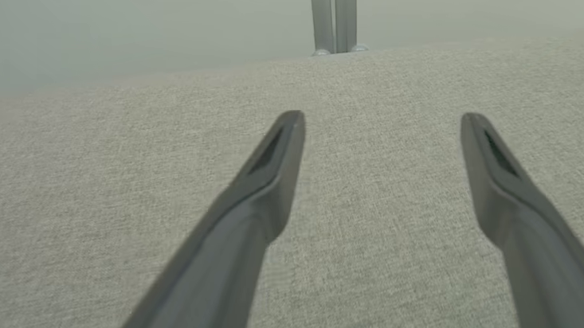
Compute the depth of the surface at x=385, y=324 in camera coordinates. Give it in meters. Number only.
0.166

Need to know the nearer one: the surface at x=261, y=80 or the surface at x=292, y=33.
surface at x=261, y=80

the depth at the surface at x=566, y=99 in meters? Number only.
0.263

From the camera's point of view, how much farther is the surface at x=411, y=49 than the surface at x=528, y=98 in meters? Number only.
0.101

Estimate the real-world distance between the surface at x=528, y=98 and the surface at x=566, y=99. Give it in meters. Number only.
0.029

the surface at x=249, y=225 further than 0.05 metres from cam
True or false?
true

